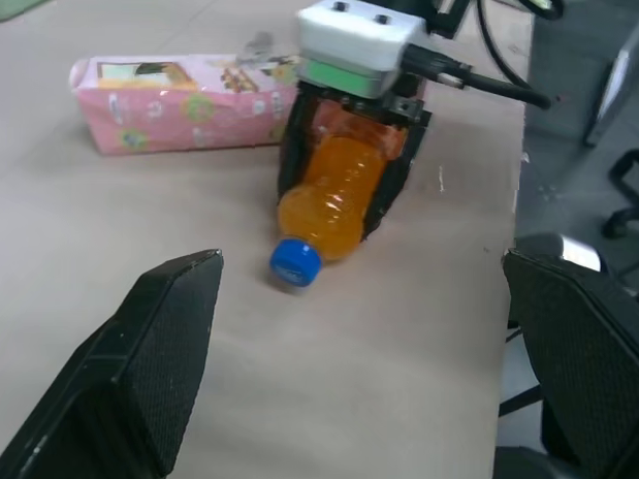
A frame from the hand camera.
What is the depth value of the spot at pixel [254, 420] (cm)? approx. 19.5 cm
What distance separates the spot at pixel [627, 406] from the camera (cm)? approx. 5.9 cm
How far away does the spot at pixel [275, 426] sit from the point where this was shot (cm)? approx. 19.4 cm
